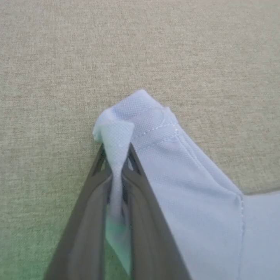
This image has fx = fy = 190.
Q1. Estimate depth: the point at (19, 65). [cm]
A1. It's about 11.2 centimetres away.

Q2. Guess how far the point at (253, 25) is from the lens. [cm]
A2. The camera is 17.7 centimetres from the point at (253, 25).

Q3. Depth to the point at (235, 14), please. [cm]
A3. The point at (235, 14) sits about 18.0 centimetres away.

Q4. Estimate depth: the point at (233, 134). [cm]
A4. Somewhere near 12.3 centimetres.

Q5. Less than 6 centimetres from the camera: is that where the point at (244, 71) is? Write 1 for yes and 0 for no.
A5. 0

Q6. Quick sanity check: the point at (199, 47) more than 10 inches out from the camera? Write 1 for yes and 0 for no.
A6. 0

